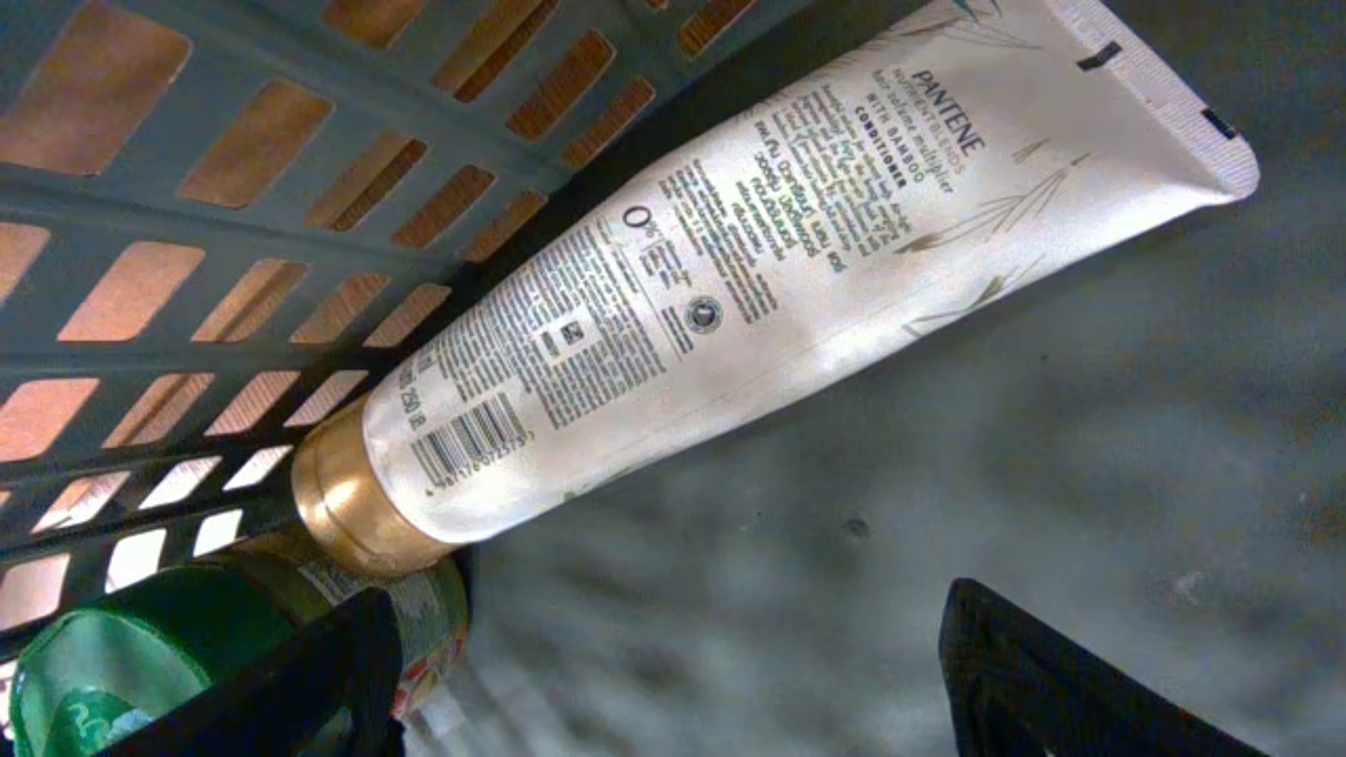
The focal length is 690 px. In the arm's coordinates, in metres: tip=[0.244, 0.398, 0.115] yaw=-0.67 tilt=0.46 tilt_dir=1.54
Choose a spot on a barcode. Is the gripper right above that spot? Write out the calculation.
Barcode: at (484, 434)
Going straight down, the gripper lands at: (772, 474)
Offset right in the picture ≈ -0.056 m
Offset up in the picture ≈ 0.017 m
Picture right, in the arm's axes = (cos(yaw), sin(yaw)) = (cos(-0.67), sin(-0.67)) = (0.784, -0.621)
Picture up, in the arm's axes = (-sin(yaw), cos(yaw)) = (0.621, 0.784)
Move = offset right × picture right + offset up × picture up = -0.056 × (0.784, -0.621) + 0.017 × (0.621, 0.784) = (-0.033, 0.048) m
Goal = tip + move = (0.244, 0.398) + (-0.033, 0.048) = (0.211, 0.446) m
Length of the move = √((-0.033)² + 0.048²) = 0.058 m
Lined up (within 0.02 m)? 0.058 ≥ 0.02, so no
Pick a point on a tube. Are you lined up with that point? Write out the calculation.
Tube: at (1002, 139)
Going straight down, the gripper lands at: (772, 474)
Offset right in the picture ≈ 0.047 m
Offset up in the picture ≈ 0.076 m
Picture right, in the arm's axes = (cos(yaw), sin(yaw)) = (cos(-0.67), sin(-0.67)) = (0.784, -0.621)
Picture up, in the arm's axes = (-sin(yaw), cos(yaw)) = (0.621, 0.784)
Move = offset right × picture right + offset up × picture up = 0.047 × (0.784, -0.621) + 0.076 × (0.621, 0.784) = (0.084, 0.030) m
Goal = tip + move = (0.244, 0.398) + (0.084, 0.030) = (0.328, 0.428) m
Length of the move = √(0.084² + 0.030²) = 0.089 m
Lined up (within 0.02 m)? 0.089 ≥ 0.02, so no
